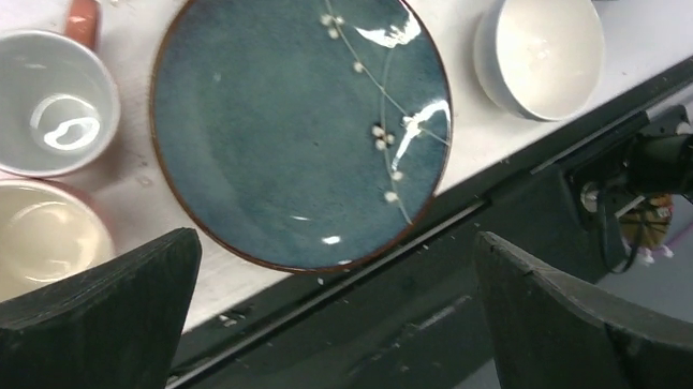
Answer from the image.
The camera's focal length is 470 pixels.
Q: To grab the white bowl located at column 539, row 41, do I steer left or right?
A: Right
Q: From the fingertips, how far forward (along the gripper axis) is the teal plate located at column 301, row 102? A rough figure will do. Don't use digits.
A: Seven inches
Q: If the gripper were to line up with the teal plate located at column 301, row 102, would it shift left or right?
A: Left
